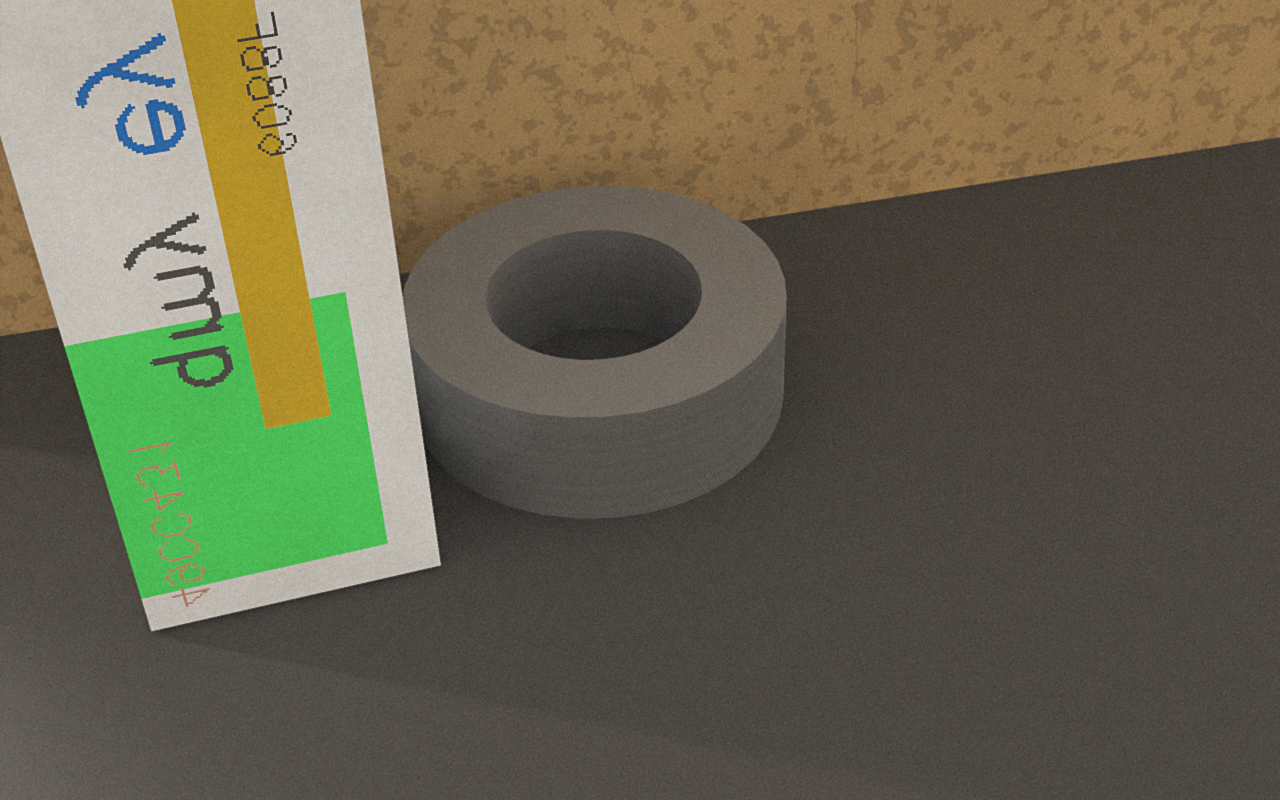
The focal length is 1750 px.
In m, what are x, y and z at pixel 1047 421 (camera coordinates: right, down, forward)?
(0.061, 0.003, 0.262)

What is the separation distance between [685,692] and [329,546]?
5.1cm

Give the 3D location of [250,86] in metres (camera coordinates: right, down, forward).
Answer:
(-0.042, -0.034, 0.189)

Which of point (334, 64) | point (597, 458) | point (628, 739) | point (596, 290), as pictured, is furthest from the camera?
point (596, 290)

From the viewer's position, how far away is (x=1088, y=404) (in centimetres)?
26.5

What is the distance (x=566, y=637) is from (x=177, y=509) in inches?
2.08

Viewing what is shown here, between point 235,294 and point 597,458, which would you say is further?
point 597,458

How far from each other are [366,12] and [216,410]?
0.258 ft

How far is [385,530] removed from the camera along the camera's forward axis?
0.23 meters

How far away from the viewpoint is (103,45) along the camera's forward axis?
0.18 meters

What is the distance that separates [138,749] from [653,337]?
0.10 m

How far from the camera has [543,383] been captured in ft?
0.79

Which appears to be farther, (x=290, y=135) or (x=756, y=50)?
(x=756, y=50)

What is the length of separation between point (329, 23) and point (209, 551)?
0.249ft

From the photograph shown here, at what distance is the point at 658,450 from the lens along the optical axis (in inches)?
9.54

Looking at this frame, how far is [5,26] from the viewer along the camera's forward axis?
0.580 ft

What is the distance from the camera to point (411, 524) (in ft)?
0.77

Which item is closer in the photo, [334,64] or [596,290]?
[334,64]

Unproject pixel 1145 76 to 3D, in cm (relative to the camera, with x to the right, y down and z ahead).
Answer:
(8.8, -5.6, 30.5)

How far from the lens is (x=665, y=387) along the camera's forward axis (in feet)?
0.79

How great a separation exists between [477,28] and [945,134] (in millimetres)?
85

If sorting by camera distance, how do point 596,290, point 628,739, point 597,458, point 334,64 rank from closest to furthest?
1. point 334,64
2. point 628,739
3. point 597,458
4. point 596,290

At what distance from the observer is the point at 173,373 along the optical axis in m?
0.21
